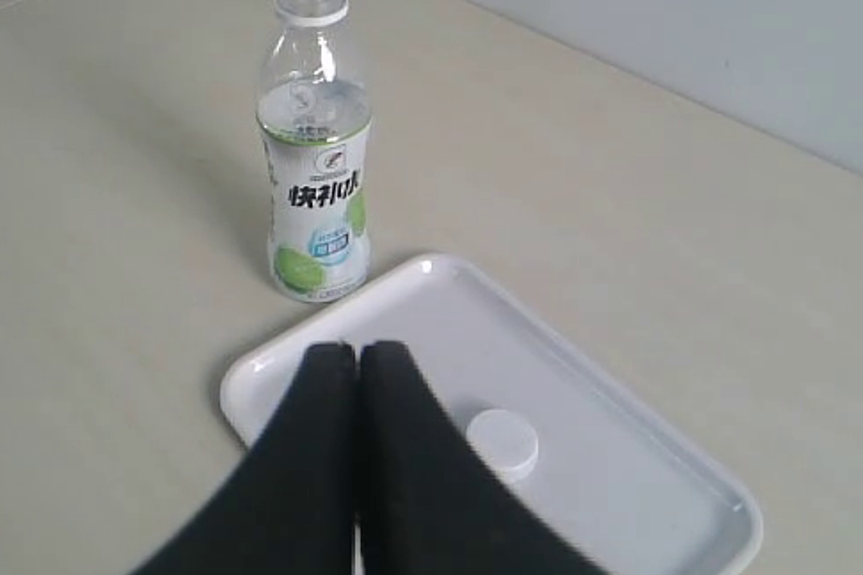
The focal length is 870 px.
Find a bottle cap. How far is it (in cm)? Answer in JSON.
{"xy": [505, 442], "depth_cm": 48.3}
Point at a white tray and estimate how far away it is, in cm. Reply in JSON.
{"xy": [656, 501], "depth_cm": 46.1}
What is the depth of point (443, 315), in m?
0.561
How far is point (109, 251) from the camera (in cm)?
61.3
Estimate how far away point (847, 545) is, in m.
0.441
